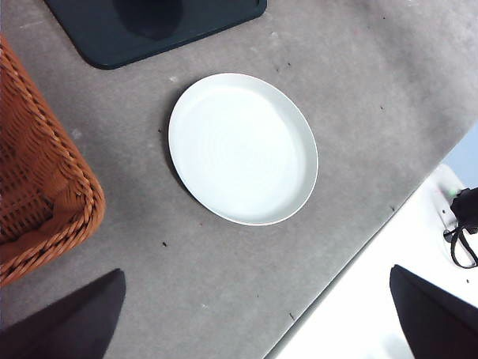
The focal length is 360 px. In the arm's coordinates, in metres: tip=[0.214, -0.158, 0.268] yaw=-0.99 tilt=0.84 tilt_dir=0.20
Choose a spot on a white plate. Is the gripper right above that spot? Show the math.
White plate: at (242, 145)
Going straight down, the gripper lands at: (159, 320)
Gap right in the picture ~ 0.074 m
Gap up in the picture ~ 0.194 m
Picture right, in the arm's axes = (cos(yaw), sin(yaw)) = (cos(-0.99), sin(-0.99)) = (0.549, -0.836)
Picture up, in the arm's axes = (-sin(yaw), cos(yaw)) = (0.836, 0.549)
Move = gap right * picture right + gap up * picture up = 0.074 * (0.549, -0.836) + 0.194 * (0.836, 0.549) = (0.203, 0.045) m
Target = tip + move = (0.214, -0.158) + (0.203, 0.045) = (0.417, -0.113) m
Length of the move = sqrt(0.203**2 + 0.045**2) = 0.208 m
Lined up (within 0.02 m)? 0.208 >= 0.02, so no
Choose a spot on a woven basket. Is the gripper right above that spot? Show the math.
Woven basket: at (51, 202)
Going straight down, the gripper lands at: (159, 320)
Gap right in the picture ~ -0.105 m
Gap up in the picture ~ 0.094 m
Picture right, in the arm's axes = (cos(yaw), sin(yaw)) = (cos(-0.99), sin(-0.99)) = (0.549, -0.836)
Picture up, in the arm's axes = (-sin(yaw), cos(yaw)) = (0.836, 0.549)
Move = gap right * picture right + gap up * picture up = -0.105 * (0.549, -0.836) + 0.094 * (0.836, 0.549) = (0.021, 0.139) m
Target = tip + move = (0.214, -0.158) + (0.021, 0.139) = (0.235, -0.019) m
Length of the move = sqrt(0.021**2 + 0.139**2) = 0.141 m
Lined up (within 0.02 m)? 0.141 >= 0.02, so no
